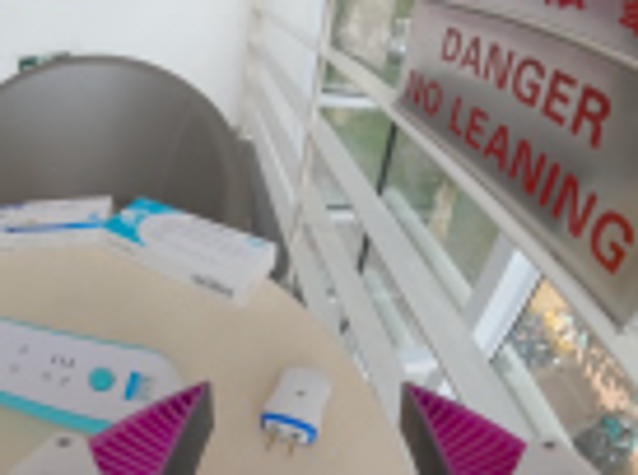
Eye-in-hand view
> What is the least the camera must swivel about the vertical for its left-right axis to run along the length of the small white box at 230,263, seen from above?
19 deg
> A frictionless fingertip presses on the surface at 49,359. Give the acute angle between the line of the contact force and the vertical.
0 deg
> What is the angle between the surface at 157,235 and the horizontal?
6 deg
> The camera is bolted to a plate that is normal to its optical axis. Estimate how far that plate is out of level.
56 deg
